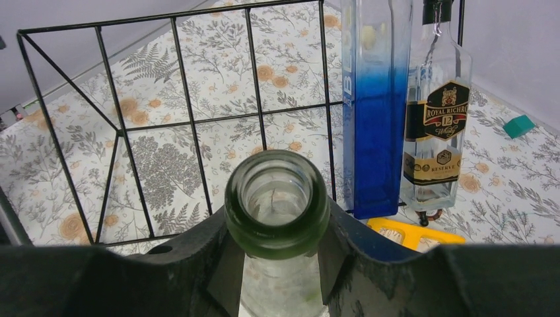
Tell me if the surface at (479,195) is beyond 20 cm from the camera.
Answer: Yes.
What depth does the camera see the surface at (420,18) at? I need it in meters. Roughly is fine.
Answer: 0.32 m.
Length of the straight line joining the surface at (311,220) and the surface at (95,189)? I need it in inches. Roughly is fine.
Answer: 18 in.
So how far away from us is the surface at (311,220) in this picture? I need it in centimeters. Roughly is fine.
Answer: 10 cm.
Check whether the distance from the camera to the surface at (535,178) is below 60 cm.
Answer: Yes.
